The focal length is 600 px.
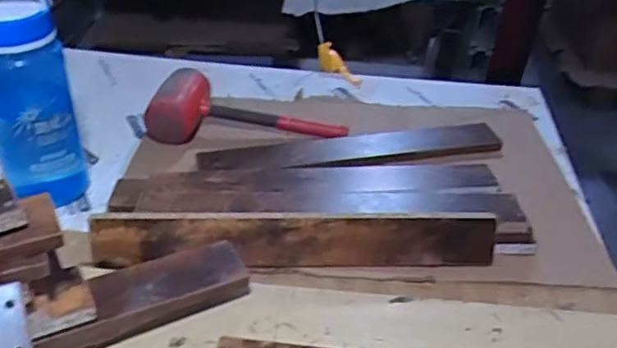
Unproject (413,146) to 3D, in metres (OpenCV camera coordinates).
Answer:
(0.163, -0.043, 0.937)

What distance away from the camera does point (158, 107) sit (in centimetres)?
95.5

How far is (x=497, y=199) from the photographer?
2.507ft

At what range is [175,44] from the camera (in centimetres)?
208.3

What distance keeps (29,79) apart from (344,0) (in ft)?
3.78

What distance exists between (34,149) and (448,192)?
0.54 meters

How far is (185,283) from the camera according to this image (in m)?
0.62

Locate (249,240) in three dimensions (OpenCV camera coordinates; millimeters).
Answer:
(-68, 77, 698)

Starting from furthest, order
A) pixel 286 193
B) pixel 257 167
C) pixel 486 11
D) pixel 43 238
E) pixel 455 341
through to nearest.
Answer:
pixel 486 11 > pixel 257 167 > pixel 286 193 > pixel 455 341 > pixel 43 238

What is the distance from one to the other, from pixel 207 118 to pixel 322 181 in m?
0.28

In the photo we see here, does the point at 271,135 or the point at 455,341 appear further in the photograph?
the point at 271,135

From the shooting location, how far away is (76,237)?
0.76 metres

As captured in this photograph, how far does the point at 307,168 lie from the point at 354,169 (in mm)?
67

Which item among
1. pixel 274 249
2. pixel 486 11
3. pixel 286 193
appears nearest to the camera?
pixel 274 249

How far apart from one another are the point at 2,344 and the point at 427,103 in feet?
2.94

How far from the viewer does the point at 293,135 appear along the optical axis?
0.99 m

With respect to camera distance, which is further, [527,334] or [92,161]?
[92,161]

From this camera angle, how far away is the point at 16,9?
2.332ft

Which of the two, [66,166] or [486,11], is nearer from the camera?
[66,166]

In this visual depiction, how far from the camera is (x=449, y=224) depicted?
710 mm

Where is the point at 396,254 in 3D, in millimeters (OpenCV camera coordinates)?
(105, 97, 720)

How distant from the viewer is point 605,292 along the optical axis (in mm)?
715

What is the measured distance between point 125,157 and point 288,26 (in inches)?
49.41
